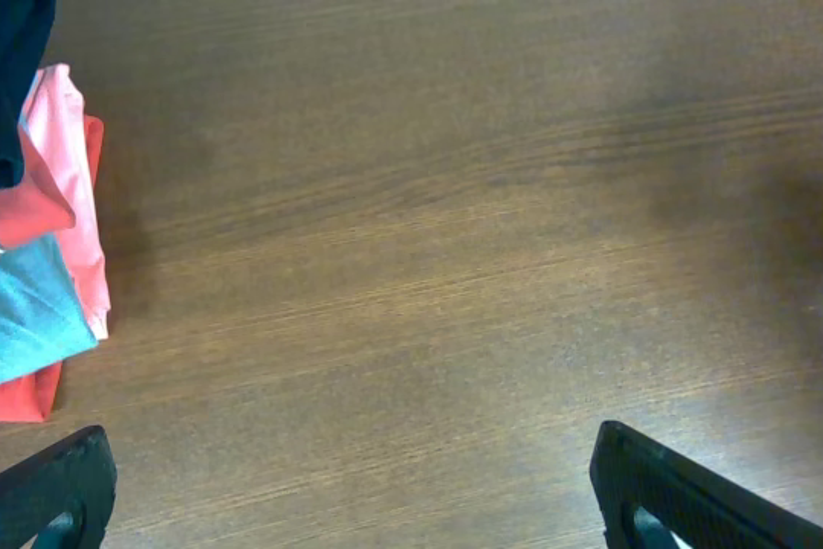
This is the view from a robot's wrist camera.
Operator: sideways offset the blue cloth at (5, 327) vs gripper
Robot: 19.5 centimeters left.
Operator: Compute the distance along the gripper's forward axis from the finger tips to the blue cloth at (5, 327).
Robot: 16.1 centimeters.
